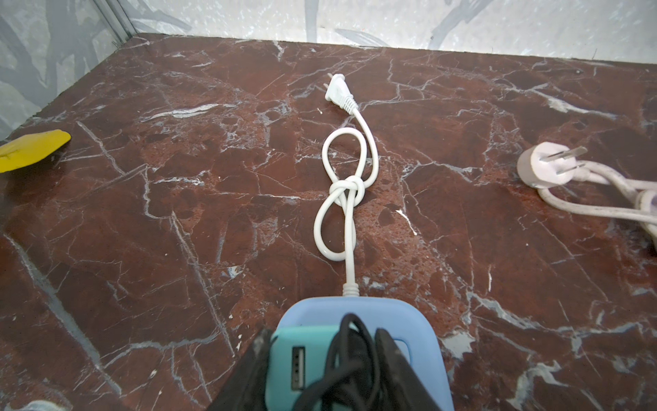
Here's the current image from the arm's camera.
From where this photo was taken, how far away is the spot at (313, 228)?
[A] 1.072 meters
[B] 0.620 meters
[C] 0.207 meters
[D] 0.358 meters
C

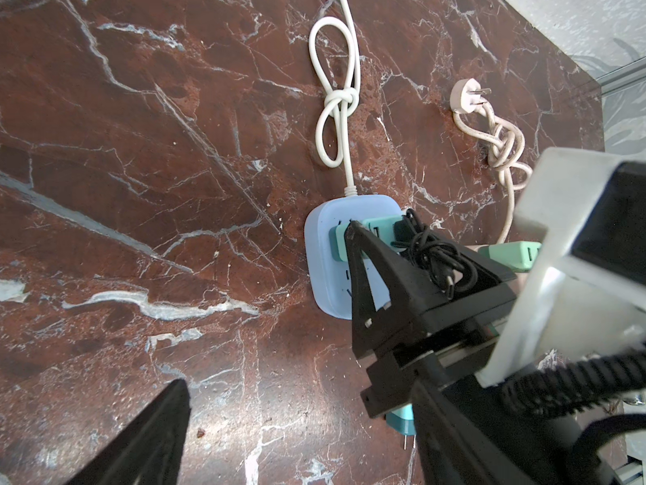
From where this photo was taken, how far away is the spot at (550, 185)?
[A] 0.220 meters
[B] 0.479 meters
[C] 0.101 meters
C

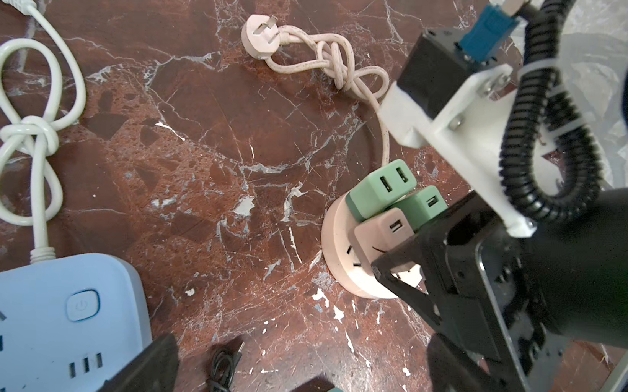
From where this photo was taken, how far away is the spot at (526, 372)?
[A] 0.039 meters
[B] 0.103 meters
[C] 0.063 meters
B

